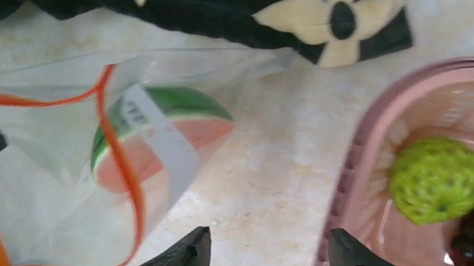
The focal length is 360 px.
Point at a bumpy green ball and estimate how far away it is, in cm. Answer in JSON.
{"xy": [437, 179], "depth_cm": 28.2}
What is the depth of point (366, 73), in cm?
37.0
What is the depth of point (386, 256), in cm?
37.5
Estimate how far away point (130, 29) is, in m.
0.445
